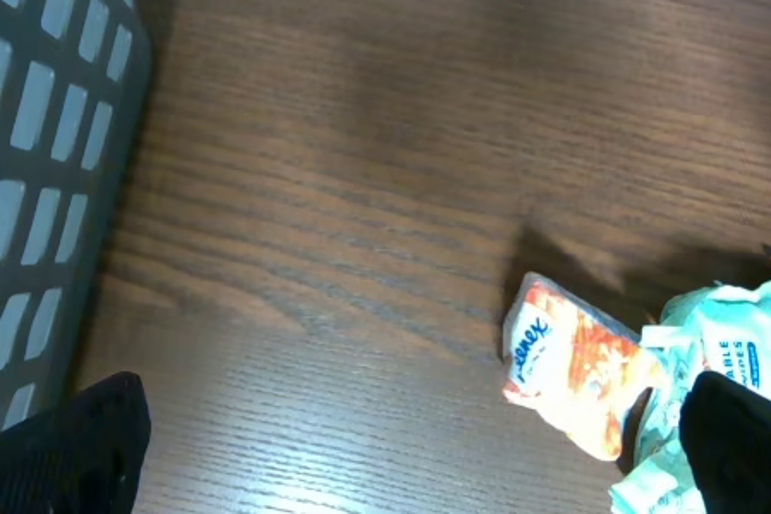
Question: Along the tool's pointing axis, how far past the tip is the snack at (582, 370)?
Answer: 0.10 metres from the fingertips.

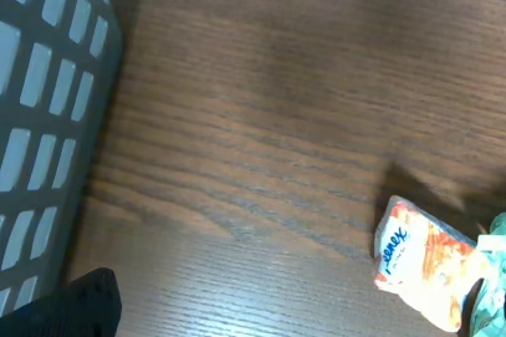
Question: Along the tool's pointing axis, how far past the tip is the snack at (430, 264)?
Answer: 0.10 metres from the fingertips.

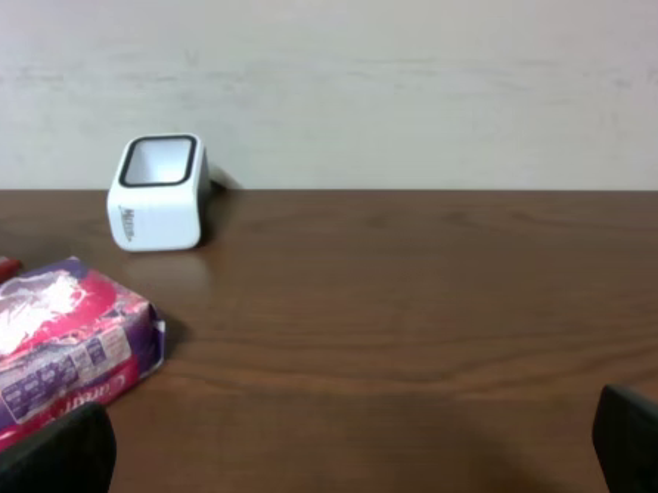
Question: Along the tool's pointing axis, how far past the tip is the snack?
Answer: 0.16 metres from the fingertips.

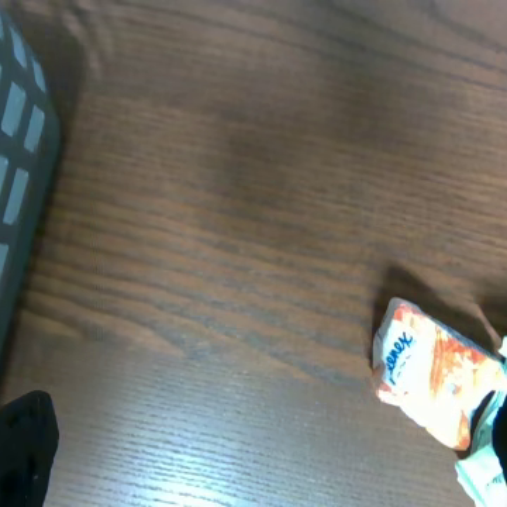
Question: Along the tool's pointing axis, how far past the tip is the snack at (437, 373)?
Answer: 0.10 metres from the fingertips.

